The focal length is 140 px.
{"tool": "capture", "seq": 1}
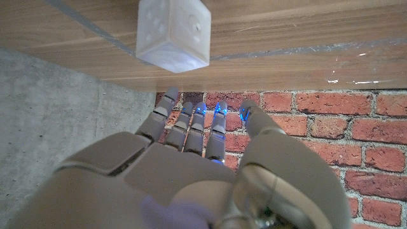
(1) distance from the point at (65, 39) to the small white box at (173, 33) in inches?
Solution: Approx. 8.7 inches
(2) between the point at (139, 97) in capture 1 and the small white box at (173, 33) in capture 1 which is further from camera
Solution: The point at (139, 97) in capture 1
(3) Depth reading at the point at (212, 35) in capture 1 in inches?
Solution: Approx. 7.5 inches
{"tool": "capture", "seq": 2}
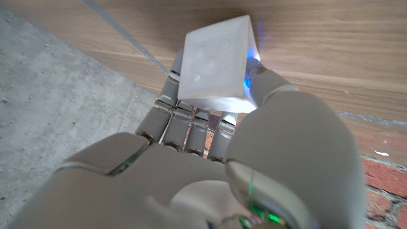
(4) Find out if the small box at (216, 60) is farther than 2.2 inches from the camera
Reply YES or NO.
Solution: YES
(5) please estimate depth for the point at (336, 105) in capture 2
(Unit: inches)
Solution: Approx. 6.8 inches
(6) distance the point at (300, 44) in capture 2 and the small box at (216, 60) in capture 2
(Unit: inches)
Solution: Approx. 2.6 inches
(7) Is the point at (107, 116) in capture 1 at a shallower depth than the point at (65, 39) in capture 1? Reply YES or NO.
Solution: NO
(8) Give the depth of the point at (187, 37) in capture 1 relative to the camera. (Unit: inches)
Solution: Approx. 4.9 inches
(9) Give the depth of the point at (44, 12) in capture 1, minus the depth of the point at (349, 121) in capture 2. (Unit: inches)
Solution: -1.6 inches
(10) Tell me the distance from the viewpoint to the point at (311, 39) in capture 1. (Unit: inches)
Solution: Approx. 7.3 inches
